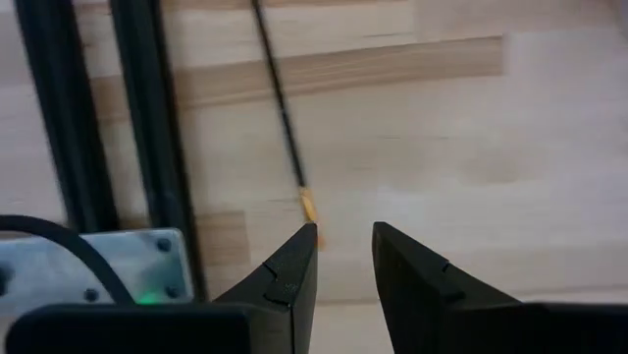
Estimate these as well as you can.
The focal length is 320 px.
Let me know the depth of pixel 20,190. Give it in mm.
Approx. 214 mm

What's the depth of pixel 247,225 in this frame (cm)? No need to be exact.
Approx. 22 cm

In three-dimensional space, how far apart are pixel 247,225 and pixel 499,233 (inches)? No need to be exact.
Approx. 7 in

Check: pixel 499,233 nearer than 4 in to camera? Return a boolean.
False

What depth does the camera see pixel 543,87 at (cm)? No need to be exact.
Approx. 19 cm

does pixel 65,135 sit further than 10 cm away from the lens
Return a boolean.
True

